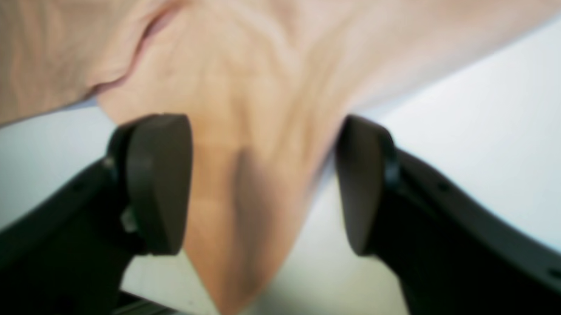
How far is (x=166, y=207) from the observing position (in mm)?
86

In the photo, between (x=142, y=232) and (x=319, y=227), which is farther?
(x=319, y=227)

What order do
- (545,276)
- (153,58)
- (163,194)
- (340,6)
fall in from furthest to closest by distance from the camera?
1. (153,58)
2. (340,6)
3. (163,194)
4. (545,276)

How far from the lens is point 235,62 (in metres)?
0.146

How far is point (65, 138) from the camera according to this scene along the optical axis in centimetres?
24.1

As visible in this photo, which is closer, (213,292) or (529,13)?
(529,13)

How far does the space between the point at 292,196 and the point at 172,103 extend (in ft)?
0.273

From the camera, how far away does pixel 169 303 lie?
0.175 meters

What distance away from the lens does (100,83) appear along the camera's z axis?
20.0 cm

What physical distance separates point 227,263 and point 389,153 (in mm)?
102

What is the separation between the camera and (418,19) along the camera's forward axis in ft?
0.353

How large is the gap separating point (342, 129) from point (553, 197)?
61mm

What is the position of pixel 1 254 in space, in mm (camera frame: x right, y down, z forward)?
(-48, 17, 55)

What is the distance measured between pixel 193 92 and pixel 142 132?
0.273ft

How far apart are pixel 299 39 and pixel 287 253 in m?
0.085

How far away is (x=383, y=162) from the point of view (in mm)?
78

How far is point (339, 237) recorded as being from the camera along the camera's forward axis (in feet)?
0.406

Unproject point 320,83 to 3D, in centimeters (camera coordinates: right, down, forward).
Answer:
(1.5, -2.8, 12.5)

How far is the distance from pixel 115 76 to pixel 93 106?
0.136ft

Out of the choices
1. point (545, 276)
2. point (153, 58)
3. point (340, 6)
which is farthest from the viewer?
point (153, 58)

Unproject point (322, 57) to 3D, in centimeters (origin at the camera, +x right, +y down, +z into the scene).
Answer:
(1.5, -3.7, 12.5)

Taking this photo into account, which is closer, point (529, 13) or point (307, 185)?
point (529, 13)

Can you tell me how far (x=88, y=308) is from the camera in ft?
0.236
